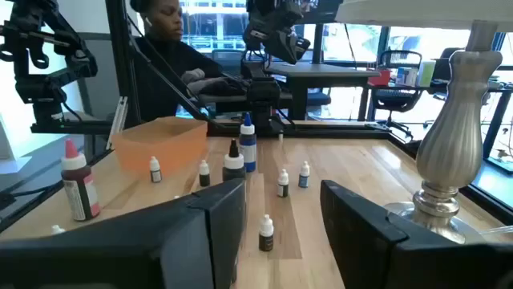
### fingertips to the lamp @ (450, 156), forward component along the gripper's pointing direction only?
Approx. 14.9 cm.

### Work out how far the red-topped bottle @ (77, 175) is from the camera's viewpoint.
That's 34.7 cm.

### Estimate how far the lamp @ (450, 156) sits to the left or right of the gripper tips.
18.3 cm to the right, more or less.

